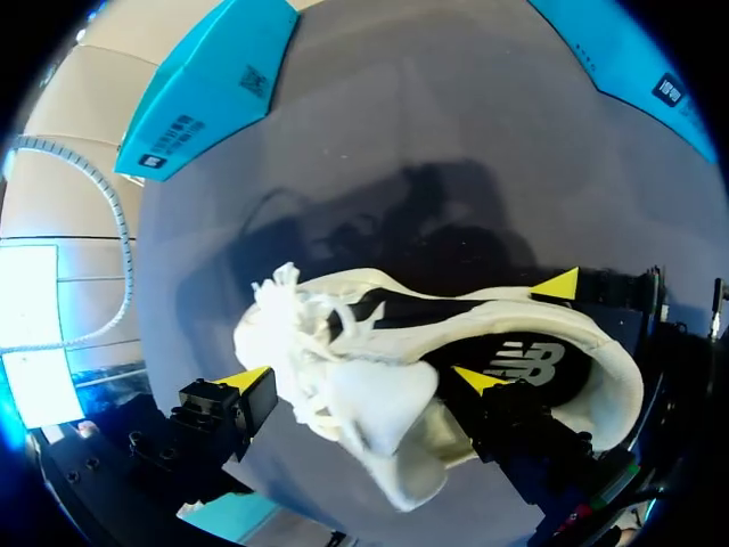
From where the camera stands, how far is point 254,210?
24.9 centimetres

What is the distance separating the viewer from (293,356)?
12.8 centimetres

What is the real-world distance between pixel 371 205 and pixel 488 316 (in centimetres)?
13.6

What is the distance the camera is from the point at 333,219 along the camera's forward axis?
0.21 m

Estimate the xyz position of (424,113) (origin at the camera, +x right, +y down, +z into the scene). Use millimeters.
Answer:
(56, -149, 174)

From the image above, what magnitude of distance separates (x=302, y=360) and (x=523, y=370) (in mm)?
136

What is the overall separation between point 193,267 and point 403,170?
0.33 m

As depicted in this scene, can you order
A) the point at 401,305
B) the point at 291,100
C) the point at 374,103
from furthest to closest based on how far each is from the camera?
the point at 291,100 → the point at 374,103 → the point at 401,305

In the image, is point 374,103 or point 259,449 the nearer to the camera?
point 374,103

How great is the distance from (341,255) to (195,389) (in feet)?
0.53

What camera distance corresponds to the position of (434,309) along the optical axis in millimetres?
119

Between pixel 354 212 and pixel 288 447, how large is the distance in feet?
0.97

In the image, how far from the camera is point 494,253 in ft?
0.53

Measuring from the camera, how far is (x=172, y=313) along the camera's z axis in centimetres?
35.3

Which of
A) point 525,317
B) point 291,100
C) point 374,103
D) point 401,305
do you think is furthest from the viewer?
point 291,100

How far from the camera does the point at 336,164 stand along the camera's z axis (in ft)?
0.68

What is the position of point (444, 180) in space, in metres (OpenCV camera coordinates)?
(0.066, -0.079, 0.173)

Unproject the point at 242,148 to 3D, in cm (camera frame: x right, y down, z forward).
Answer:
(-16.1, -17.5, 26.0)

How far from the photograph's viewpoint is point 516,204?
152 mm

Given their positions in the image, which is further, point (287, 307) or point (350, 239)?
point (350, 239)

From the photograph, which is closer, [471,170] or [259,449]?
[471,170]

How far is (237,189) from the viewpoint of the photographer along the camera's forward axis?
0.859ft

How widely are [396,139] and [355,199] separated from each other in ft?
0.22
